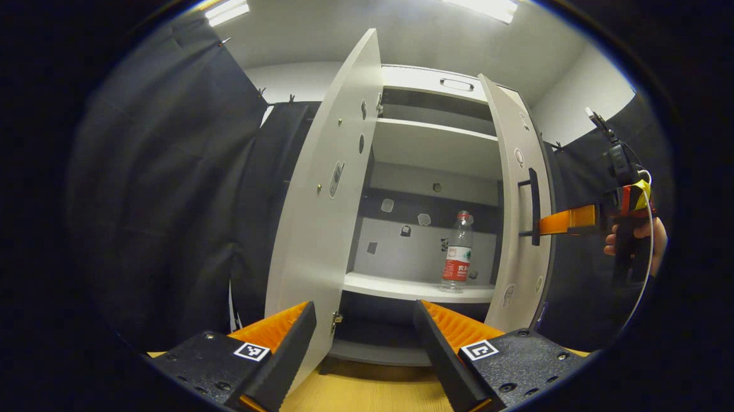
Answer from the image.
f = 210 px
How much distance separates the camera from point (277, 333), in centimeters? roughly 8.7 cm
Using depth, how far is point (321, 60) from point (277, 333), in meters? roughly 2.521 m
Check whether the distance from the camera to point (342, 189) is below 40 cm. yes
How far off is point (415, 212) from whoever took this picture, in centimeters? roughly 65.9 cm
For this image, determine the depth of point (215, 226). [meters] roughly 0.667 m
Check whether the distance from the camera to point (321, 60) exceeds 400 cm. no
